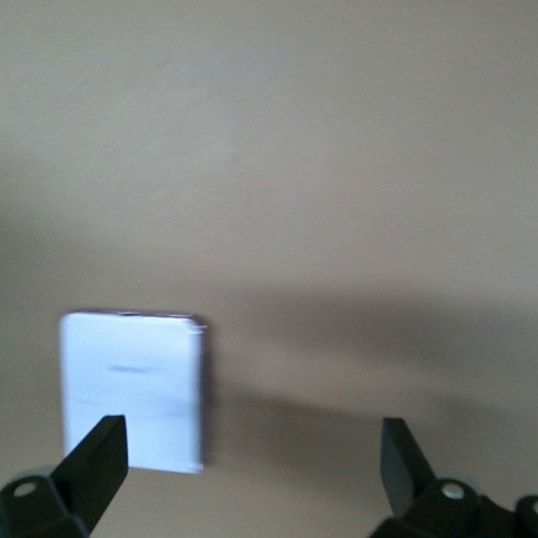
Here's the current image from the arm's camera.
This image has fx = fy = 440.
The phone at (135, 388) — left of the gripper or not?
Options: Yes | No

Yes

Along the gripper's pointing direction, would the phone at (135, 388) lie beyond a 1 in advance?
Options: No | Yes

Yes

